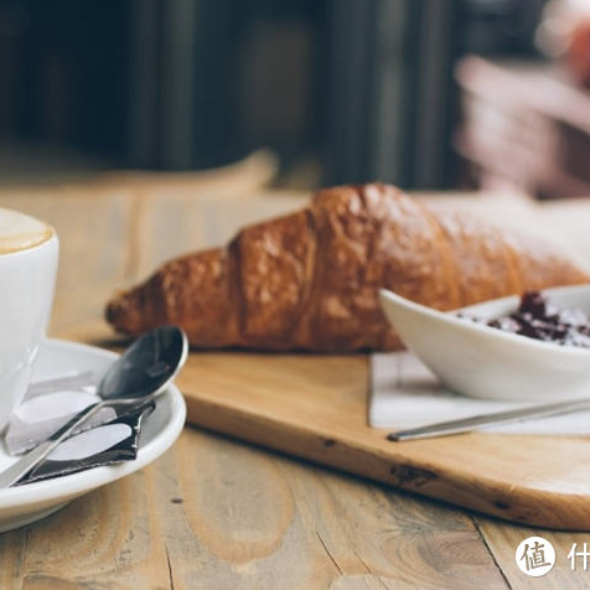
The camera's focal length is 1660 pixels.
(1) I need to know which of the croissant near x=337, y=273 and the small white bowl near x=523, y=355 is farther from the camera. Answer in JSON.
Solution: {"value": "croissant"}
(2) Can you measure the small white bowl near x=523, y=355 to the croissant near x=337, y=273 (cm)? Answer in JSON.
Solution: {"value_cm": 11.0}
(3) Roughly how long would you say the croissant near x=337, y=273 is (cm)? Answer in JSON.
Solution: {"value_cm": 17.4}
